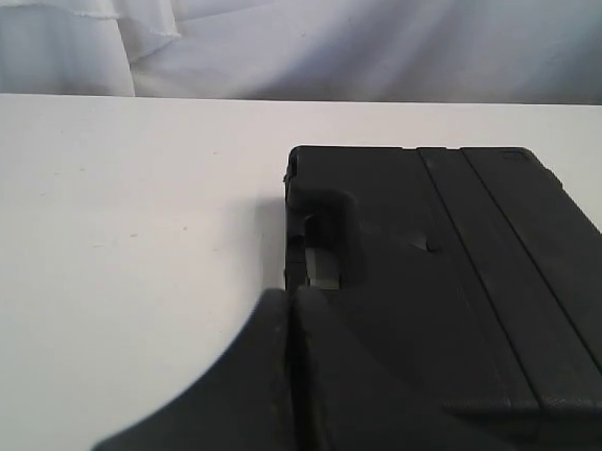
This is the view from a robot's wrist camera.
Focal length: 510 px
Q1. depth of pixel (130, 214)
A1. Roughly 449 mm.

Q2. depth from camera for the case at (456, 283)
A2. About 303 mm.

Q3. depth of pixel (558, 23)
A3. It's roughly 809 mm from the lens.

Q4. What is the distance between the camera and pixel (310, 33)?
A4. Estimated at 824 mm.

Q5. What distance is pixel (271, 69) from the camera at?
A5. About 862 mm from the camera.

